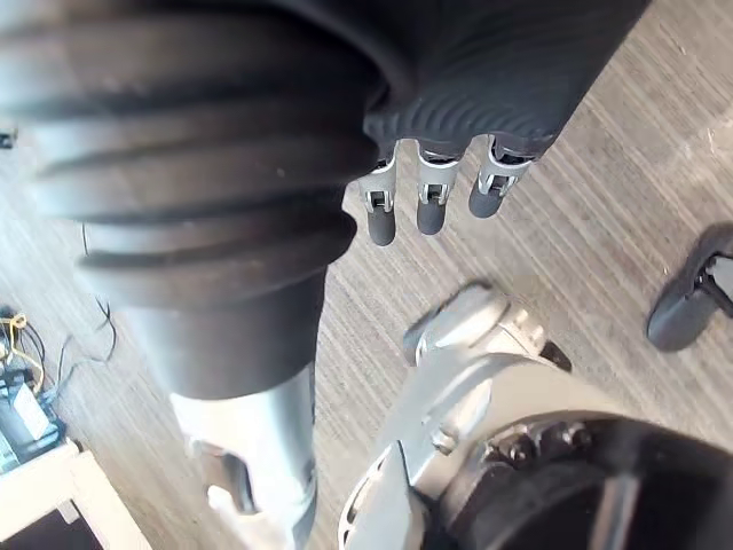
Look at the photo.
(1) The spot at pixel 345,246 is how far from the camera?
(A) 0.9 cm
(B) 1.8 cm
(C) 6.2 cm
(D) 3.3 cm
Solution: C
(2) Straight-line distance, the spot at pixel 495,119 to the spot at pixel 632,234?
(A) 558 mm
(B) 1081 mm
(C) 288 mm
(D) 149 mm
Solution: A
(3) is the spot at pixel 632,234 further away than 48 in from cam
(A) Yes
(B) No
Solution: B
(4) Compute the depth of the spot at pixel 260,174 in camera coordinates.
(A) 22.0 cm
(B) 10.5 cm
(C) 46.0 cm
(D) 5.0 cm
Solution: D
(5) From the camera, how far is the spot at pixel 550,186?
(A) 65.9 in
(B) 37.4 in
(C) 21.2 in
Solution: C
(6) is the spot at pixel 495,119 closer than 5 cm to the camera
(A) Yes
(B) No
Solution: B
